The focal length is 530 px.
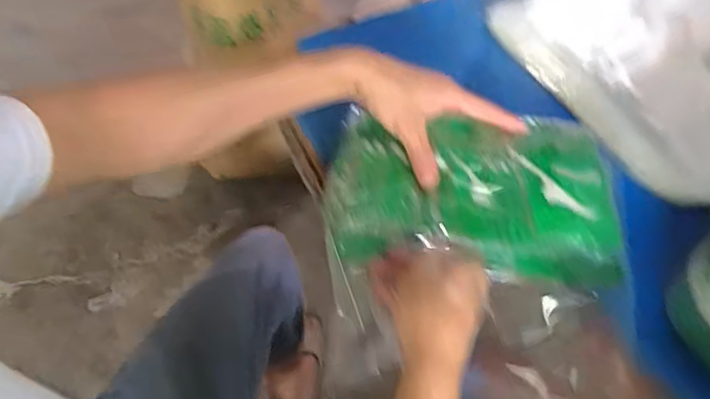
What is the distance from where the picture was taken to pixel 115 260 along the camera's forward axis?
129.2 centimetres

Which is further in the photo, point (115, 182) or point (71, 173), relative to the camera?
point (115, 182)

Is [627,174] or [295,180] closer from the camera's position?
[627,174]

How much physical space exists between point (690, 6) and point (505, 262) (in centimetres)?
55.4

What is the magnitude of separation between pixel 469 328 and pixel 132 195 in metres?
1.186

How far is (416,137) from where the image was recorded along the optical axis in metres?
0.506

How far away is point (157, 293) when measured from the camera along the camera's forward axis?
4.193 feet

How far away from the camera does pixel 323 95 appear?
0.477 metres

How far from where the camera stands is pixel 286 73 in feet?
1.476

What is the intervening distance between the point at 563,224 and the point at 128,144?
0.387 metres

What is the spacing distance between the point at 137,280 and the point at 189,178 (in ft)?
0.933

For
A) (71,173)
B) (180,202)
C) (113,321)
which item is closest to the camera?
(71,173)

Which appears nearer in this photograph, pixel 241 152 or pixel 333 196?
pixel 333 196

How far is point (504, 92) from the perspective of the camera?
2.338ft

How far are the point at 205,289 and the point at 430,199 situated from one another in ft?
1.182

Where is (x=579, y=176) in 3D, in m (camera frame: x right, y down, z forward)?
(0.216, -0.022, 0.507)

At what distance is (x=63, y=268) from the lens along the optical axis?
4.134 feet

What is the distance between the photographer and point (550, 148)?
516 millimetres

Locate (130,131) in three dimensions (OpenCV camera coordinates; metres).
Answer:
(-0.183, -0.055, 0.430)

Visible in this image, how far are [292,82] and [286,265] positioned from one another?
418 mm

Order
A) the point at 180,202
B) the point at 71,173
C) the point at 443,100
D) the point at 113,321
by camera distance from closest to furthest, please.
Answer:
1. the point at 71,173
2. the point at 443,100
3. the point at 113,321
4. the point at 180,202

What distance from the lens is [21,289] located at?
48.22 inches

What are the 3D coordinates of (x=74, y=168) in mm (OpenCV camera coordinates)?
(-236, -26, 442)
